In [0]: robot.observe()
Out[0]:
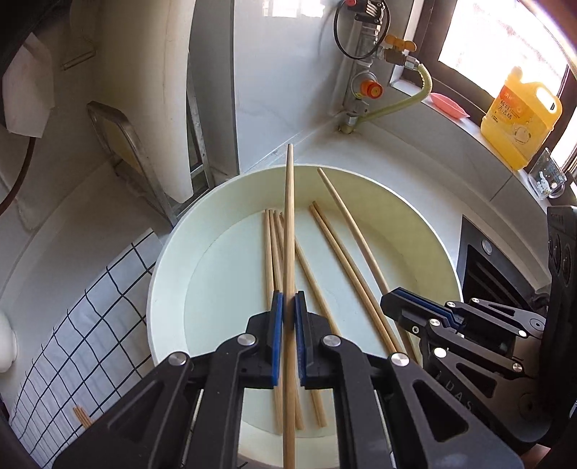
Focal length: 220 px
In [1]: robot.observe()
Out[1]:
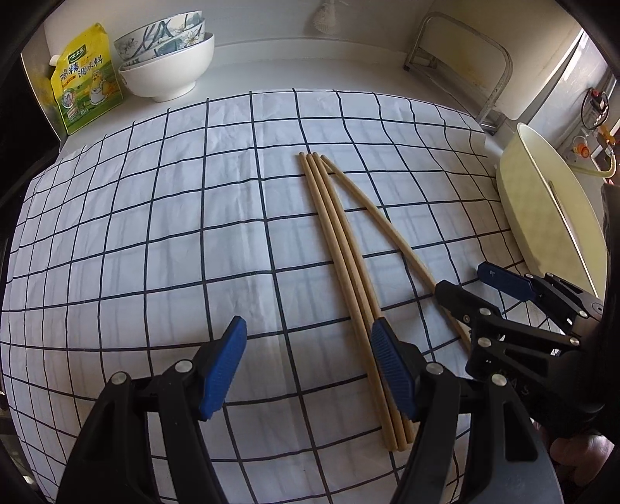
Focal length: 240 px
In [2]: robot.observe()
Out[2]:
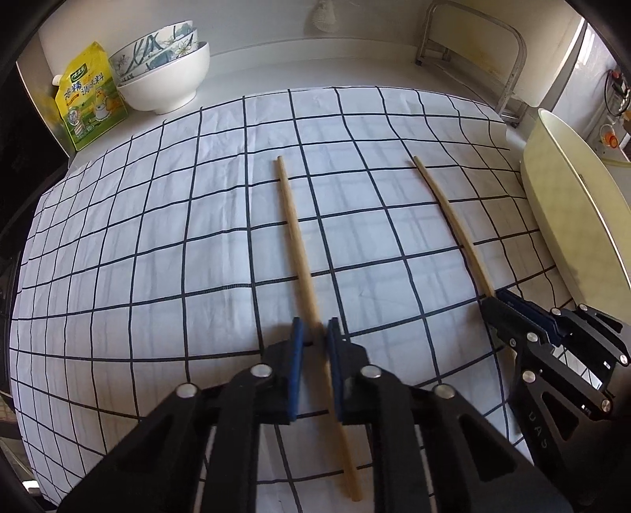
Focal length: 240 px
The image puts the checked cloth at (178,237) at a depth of 0.15 meters.
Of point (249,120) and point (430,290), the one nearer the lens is point (430,290).
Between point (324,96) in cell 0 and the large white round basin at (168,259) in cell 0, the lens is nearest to the large white round basin at (168,259) in cell 0.
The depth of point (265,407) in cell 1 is 0.12 meters.
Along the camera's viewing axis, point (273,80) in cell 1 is 0.26 meters out.
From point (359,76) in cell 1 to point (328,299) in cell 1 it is 0.36 meters.
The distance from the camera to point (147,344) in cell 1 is 0.12 meters.
